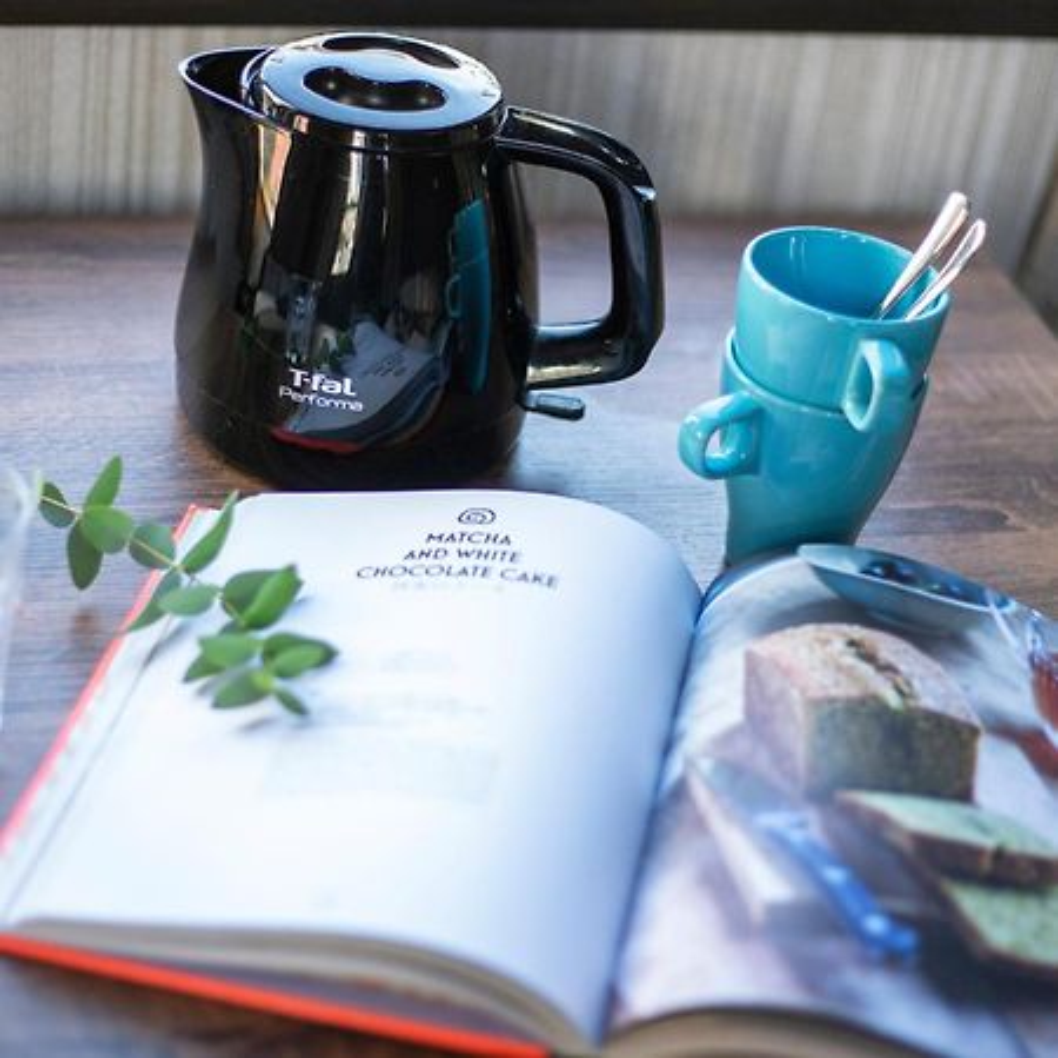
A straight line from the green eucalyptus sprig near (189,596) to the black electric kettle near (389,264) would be 16 centimeters long.
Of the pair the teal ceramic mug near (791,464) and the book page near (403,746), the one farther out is the teal ceramic mug.
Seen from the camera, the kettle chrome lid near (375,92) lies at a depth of 104 centimeters.
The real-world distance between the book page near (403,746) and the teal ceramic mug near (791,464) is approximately 23 centimeters.
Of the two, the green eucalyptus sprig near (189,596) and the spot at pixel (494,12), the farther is the spot at pixel (494,12).
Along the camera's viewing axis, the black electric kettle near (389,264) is 105 centimeters out.
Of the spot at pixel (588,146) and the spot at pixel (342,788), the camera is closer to the spot at pixel (342,788).
